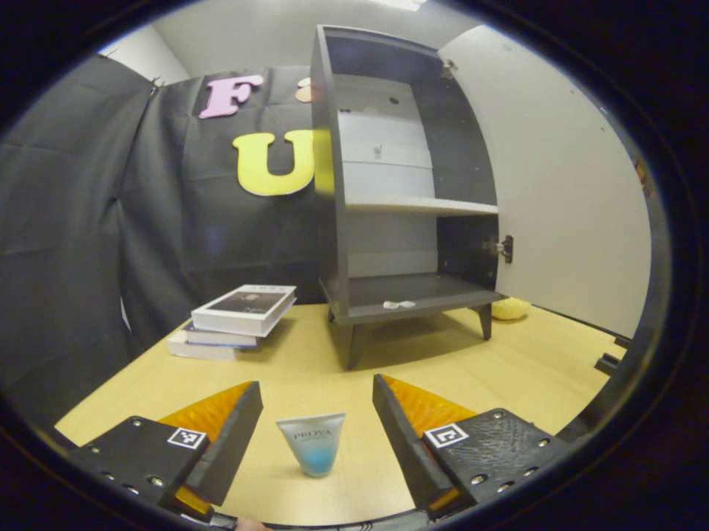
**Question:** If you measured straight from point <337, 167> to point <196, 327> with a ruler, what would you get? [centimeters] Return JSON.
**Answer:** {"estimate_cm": 45.5}

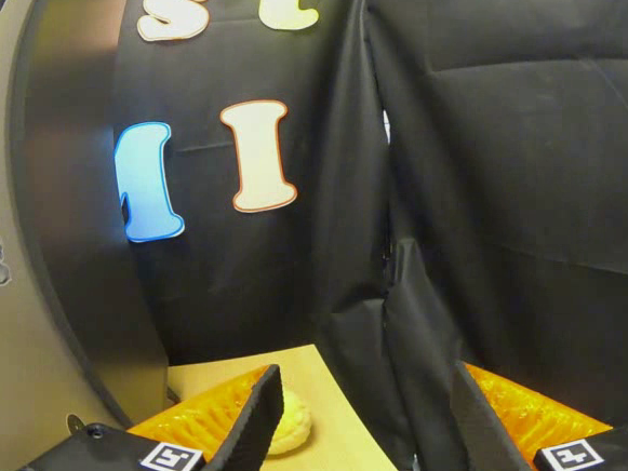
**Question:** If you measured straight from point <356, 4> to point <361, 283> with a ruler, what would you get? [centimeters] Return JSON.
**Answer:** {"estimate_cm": 93.0}

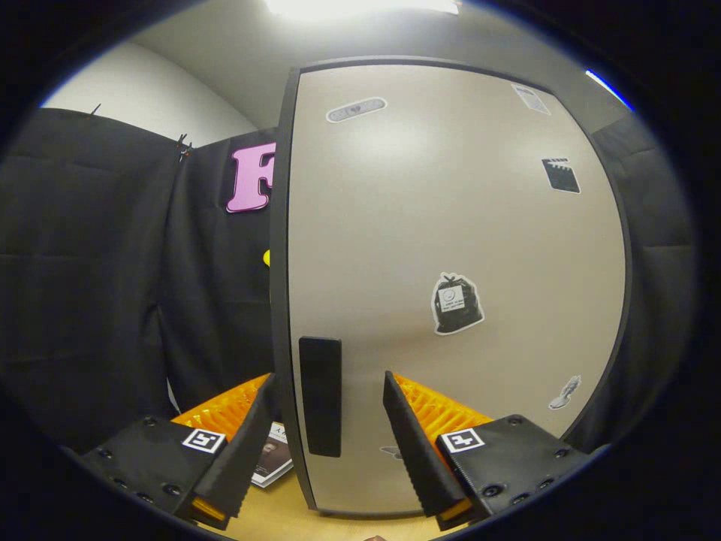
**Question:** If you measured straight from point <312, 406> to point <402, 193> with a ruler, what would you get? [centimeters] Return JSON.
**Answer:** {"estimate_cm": 21.4}

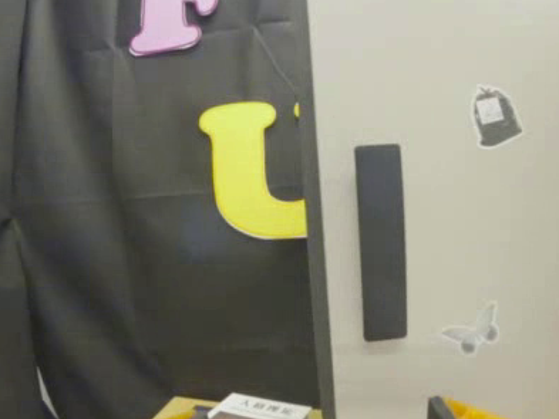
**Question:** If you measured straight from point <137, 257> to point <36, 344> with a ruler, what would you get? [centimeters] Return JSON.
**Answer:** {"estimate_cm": 41.1}

